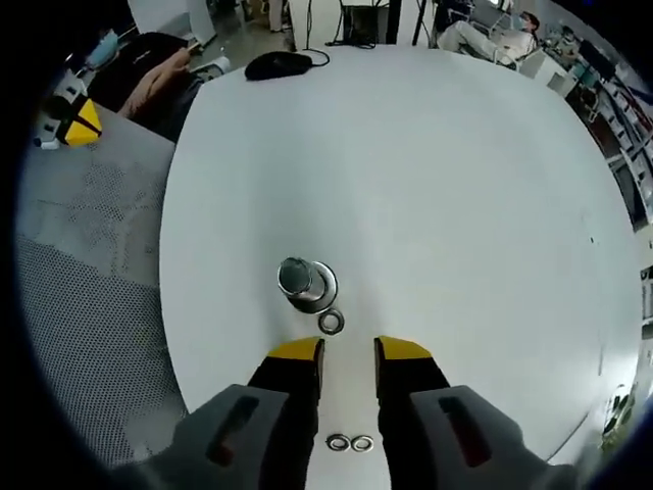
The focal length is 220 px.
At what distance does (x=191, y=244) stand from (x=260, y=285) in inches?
3.49

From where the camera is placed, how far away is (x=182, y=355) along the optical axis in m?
0.143

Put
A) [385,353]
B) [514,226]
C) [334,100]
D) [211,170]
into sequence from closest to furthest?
[385,353], [514,226], [211,170], [334,100]

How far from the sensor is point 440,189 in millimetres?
187

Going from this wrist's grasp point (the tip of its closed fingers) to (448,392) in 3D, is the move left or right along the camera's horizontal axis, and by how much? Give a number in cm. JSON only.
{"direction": "right", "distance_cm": 2.6}

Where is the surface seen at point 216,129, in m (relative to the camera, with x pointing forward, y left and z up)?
(0.224, 0.163, 0.152)

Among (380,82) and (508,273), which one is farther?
(380,82)

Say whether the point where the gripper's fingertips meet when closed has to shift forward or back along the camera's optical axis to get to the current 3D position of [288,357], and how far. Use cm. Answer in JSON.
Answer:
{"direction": "back", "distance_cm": 3.9}

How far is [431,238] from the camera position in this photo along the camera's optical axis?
6.80 inches

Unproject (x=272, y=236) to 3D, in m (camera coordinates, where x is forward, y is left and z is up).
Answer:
(0.176, 0.056, 0.006)

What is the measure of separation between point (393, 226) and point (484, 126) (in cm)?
22.3

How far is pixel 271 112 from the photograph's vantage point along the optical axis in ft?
0.740

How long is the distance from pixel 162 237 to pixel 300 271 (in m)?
0.197

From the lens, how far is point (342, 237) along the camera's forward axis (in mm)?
174

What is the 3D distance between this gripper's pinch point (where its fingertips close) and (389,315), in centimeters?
3.8

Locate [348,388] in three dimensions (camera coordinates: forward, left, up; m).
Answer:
(0.139, -0.007, -0.111)

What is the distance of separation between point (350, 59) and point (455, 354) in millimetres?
433

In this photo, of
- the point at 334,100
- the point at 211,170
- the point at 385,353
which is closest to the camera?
the point at 385,353

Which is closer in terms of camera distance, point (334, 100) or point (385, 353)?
point (385, 353)

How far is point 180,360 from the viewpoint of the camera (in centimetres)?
14.1

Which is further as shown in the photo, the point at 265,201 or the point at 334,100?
the point at 334,100

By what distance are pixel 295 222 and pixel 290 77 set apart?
254 mm

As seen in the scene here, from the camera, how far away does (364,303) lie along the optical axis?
158 mm

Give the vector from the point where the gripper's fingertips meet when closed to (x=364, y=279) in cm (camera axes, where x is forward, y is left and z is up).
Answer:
(3.6, -0.8, 2.8)

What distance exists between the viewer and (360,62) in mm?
265

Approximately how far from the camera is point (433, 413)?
0.146 ft

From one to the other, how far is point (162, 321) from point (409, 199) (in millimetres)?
273
